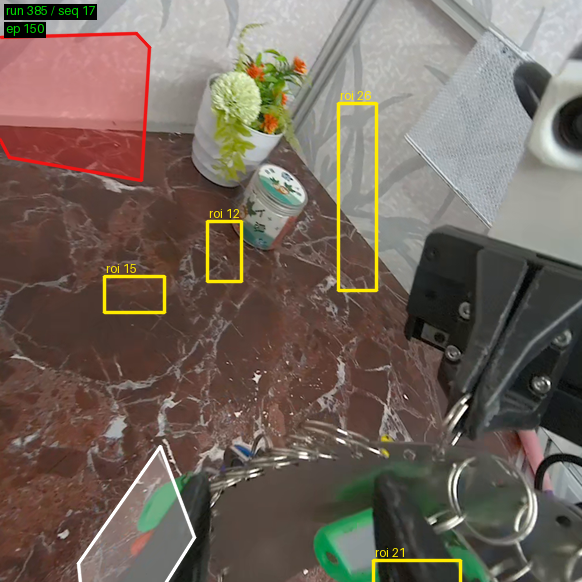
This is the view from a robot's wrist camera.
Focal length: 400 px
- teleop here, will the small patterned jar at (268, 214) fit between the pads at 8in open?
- Yep.
